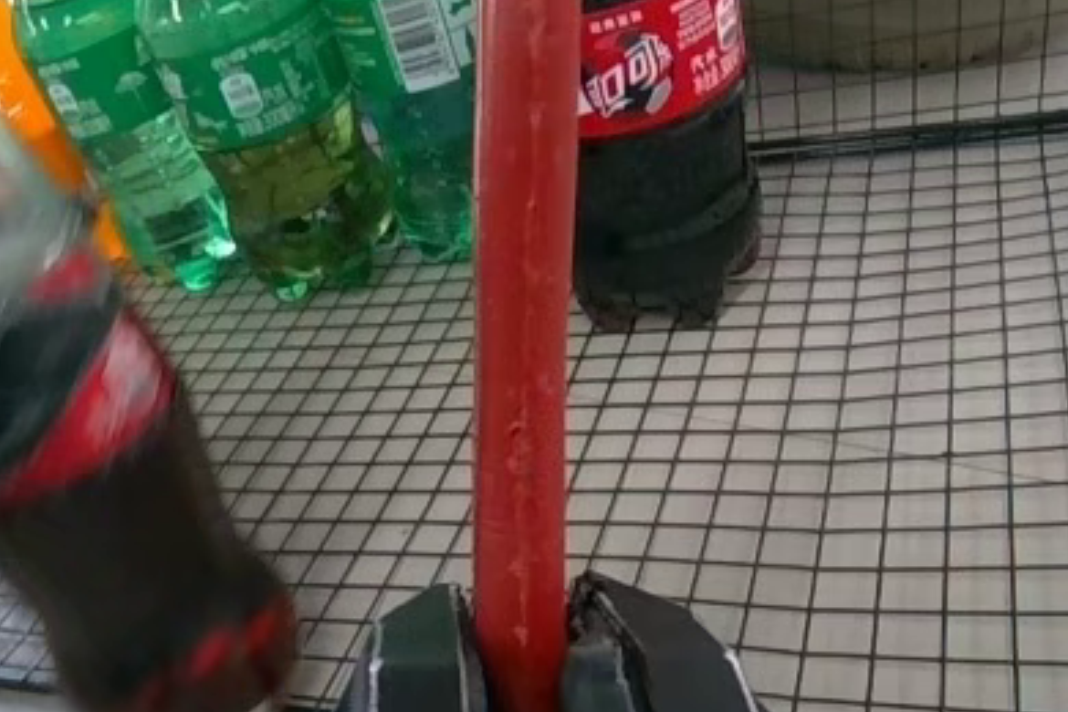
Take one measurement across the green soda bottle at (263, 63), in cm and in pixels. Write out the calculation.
Actual size ≈ 5.3 cm
Opposite edges: (174, 95), (332, 40)
Size in the image = √((332 - 174)² + (95 - 40)²) = 167 px
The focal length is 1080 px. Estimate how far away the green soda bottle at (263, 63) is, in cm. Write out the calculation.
Depth = focal length · actual size / size in the image = 1080 · 5.3 / 167 = 34.3 cm
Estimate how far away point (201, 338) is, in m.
0.394
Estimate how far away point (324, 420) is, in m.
0.330
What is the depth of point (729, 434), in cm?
27.0
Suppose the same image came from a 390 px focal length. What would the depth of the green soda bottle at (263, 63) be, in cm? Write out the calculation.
Depth = focal length · actual size / size in the image = 390 · 5.3 / 167 = 12.4 cm
